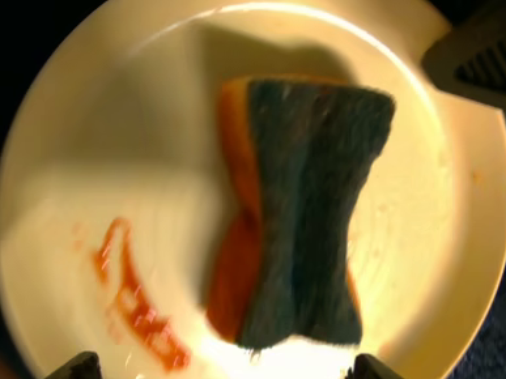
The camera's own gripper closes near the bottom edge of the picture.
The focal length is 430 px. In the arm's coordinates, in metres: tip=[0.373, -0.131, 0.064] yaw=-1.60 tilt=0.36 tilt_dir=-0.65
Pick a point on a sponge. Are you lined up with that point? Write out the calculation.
Sponge: pixel (305, 126)
Spot straight below the gripper: (185, 284)
Error right in the picture: about 0.032 m
Error up in the picture: about 0.058 m
Picture right, in the arm's axes = (cos(yaw), sin(yaw)) = (cos(-1.60), sin(-1.60)) = (-0.029, -1.000)
Picture up, in the arm's axes = (-sin(yaw), cos(yaw)) = (1.000, -0.029)
Move = error right * picture right + error up * picture up = 0.032 * (-0.029, -1.000) + 0.058 * (1.000, -0.029) = (0.057, -0.034) m
Goal = tip + move = (0.373, -0.131) + (0.057, -0.034) = (0.430, -0.165) m
Length of the move = sqrt(0.057^2 + (-0.034)^2) = 0.066 m
Lined up (within 0.02 m)? 0.066 >= 0.02, so no
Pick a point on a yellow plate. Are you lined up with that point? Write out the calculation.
Yellow plate: pixel (110, 158)
Spot straight below the gripper: (185, 284)
Error right in the picture: about -0.026 m
Error up in the picture: about 0.047 m
Picture right, in the arm's axes = (cos(yaw), sin(yaw)) = (cos(-1.60), sin(-1.60)) = (-0.029, -1.000)
Picture up, in the arm's axes = (-sin(yaw), cos(yaw)) = (1.000, -0.029)
Move = error right * picture right + error up * picture up = -0.026 * (-0.029, -1.000) + 0.047 * (1.000, -0.029) = (0.048, 0.025) m
Goal = tip + move = (0.373, -0.131) + (0.048, 0.025) = (0.421, -0.106) m
Length of the move = sqrt(0.048^2 + 0.025^2) = 0.054 m
Lined up (within 0.02 m)? 0.054 >= 0.02, so no
